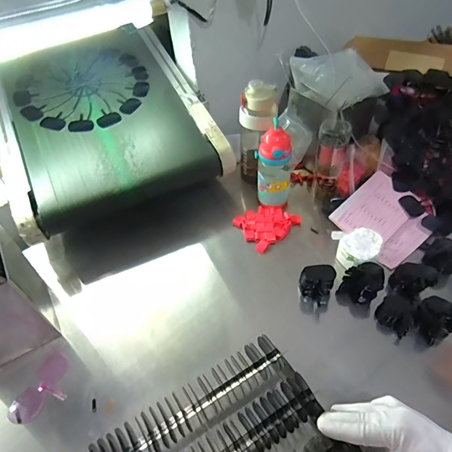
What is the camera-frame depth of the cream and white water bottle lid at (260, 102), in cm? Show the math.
Opposite edges: (257, 79), (257, 131)
Physical size across the line of sight ≈ 11.6 cm
Apparent size = 131 − 79 = 52 px
Focal length ≈ 350 px
Depth = focal length × physical size / apparent size = 350 × 11.6 / 52 = 78.1 cm
